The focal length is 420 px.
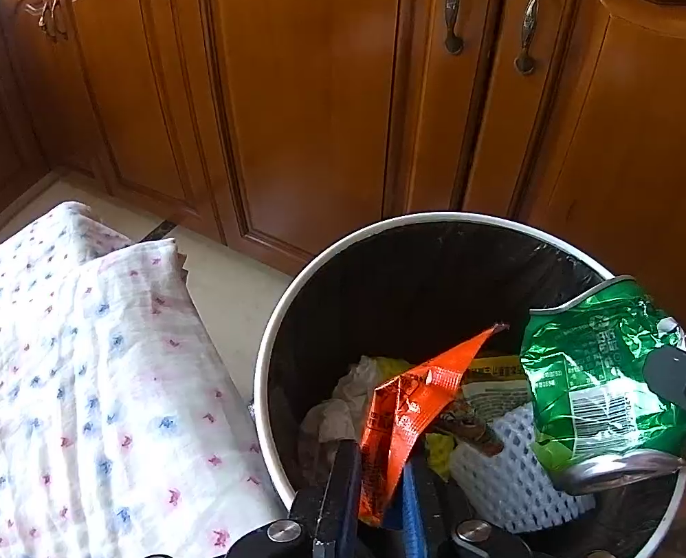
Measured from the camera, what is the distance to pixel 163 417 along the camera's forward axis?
172mm

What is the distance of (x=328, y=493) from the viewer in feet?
0.29

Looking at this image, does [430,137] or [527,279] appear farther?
[430,137]

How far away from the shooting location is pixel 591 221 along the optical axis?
0.40 meters

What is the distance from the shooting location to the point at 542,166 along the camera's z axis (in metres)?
0.40

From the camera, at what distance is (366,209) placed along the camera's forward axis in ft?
1.91

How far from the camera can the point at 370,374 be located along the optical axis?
0.23 metres

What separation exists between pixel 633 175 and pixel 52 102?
1.26 m

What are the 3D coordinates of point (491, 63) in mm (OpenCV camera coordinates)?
(138, -215, 358)

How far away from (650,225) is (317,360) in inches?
14.79

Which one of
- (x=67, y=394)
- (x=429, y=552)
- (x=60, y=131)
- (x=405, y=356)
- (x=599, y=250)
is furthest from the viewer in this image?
(x=60, y=131)

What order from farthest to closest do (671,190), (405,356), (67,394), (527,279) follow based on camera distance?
(671,190) → (405,356) → (527,279) → (67,394)

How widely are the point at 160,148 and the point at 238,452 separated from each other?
2.445ft

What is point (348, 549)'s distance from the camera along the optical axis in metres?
0.07

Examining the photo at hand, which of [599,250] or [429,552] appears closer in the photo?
[429,552]

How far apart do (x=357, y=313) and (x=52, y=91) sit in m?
1.13

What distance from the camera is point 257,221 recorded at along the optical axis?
75.2cm

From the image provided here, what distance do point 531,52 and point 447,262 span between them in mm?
248

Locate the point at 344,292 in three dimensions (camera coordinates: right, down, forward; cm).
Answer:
(0.1, 0.7, 21.4)

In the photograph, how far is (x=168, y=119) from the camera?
68.5 cm

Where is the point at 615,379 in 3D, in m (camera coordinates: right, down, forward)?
(0.102, 0.034, 0.132)

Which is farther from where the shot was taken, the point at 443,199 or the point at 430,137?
the point at 443,199

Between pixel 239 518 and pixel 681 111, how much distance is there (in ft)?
1.45
